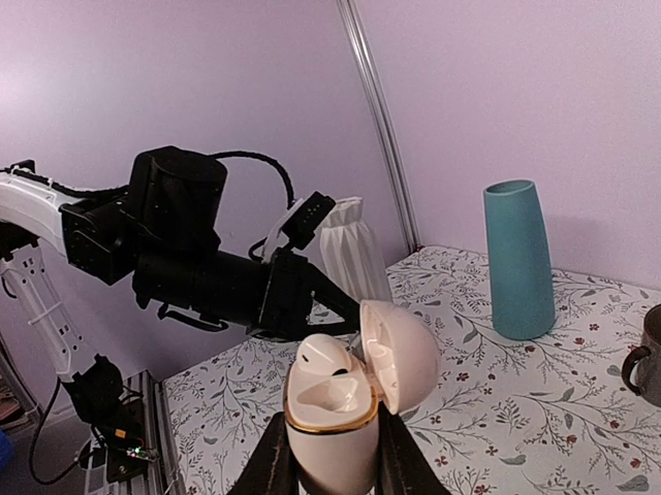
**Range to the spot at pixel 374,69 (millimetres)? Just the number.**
801

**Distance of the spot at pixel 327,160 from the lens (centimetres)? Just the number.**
80.3

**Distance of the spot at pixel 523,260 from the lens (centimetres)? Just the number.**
40.0

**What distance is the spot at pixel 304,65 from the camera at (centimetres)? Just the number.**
74.0

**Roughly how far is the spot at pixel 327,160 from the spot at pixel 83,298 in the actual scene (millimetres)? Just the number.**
618

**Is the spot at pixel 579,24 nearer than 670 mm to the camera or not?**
yes

